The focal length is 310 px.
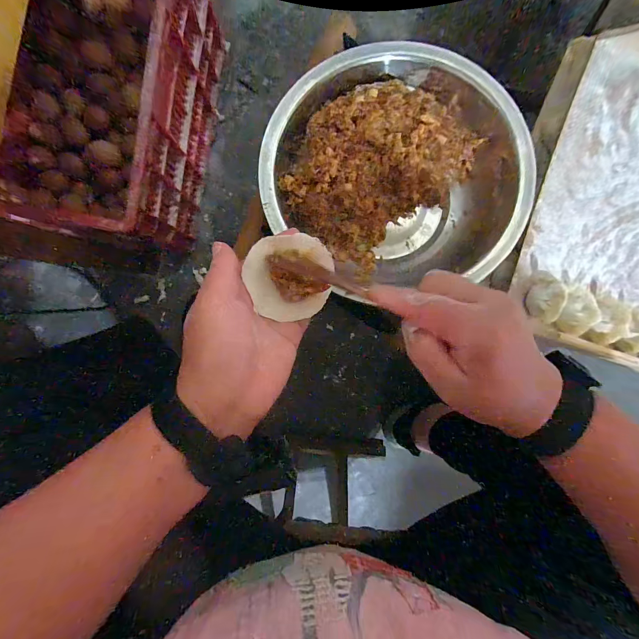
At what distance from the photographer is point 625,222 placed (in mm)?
371

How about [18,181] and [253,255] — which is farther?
[18,181]

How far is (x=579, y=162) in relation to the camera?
14.16 inches

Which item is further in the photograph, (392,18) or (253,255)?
(392,18)

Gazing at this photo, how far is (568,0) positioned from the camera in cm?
58.6

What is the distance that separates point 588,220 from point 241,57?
70.1cm

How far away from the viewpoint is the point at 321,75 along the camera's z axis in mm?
320

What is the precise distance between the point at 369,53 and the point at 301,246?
23.0 centimetres

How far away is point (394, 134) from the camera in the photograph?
0.325m

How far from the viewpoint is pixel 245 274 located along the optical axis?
0.823 feet

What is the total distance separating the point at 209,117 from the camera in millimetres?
631

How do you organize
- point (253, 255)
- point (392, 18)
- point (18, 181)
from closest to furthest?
point (253, 255) < point (18, 181) < point (392, 18)

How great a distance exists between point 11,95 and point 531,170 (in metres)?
0.509

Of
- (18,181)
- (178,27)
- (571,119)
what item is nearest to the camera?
(18,181)

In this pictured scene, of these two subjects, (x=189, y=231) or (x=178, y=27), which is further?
(x=189, y=231)

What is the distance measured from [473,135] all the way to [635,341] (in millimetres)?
296

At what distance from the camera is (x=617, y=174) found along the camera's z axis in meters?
0.364

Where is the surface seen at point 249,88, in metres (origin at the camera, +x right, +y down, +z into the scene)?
(-0.148, -0.485, 0.660)

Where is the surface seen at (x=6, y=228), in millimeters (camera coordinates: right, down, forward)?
(-314, -92, 316)

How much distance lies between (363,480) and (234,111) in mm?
873

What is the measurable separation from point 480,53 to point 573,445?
33.27 inches

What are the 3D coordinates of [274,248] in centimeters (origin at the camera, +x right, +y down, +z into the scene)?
(-3.7, -5.8, 25.5)

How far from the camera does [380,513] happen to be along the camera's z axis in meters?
0.770
